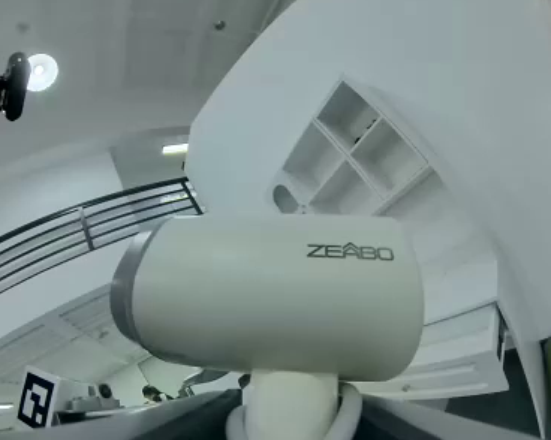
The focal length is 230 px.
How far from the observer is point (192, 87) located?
447.1cm

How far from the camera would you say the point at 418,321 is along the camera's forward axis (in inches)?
2.69

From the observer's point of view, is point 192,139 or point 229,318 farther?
point 192,139

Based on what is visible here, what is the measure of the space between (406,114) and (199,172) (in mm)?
2628

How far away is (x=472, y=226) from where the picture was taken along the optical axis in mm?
962

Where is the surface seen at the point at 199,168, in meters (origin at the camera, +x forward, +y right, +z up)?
(3.075, -1.016, 0.722)

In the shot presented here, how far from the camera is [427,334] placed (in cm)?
73.5

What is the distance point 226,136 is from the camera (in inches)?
96.17

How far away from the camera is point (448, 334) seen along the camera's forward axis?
66.7 centimetres

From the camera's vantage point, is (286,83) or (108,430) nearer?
(108,430)

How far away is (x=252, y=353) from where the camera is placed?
7.6 centimetres

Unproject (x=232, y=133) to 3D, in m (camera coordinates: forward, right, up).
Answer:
(2.348, -0.435, 0.894)

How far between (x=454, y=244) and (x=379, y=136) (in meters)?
0.72

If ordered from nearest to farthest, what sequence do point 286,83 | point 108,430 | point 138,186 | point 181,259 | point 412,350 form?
point 108,430 < point 412,350 < point 181,259 < point 286,83 < point 138,186

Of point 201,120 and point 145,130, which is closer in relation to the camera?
point 201,120

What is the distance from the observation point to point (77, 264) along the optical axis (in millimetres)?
2104

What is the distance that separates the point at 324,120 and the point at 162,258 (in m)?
1.43

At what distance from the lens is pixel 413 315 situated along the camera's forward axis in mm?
69

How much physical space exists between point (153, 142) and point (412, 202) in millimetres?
4422

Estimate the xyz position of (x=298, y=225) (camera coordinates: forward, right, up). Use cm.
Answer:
(9.6, 1.0, -0.2)

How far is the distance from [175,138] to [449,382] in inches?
195.16

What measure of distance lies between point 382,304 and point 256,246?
5.3 centimetres

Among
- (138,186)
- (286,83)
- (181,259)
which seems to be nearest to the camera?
(181,259)
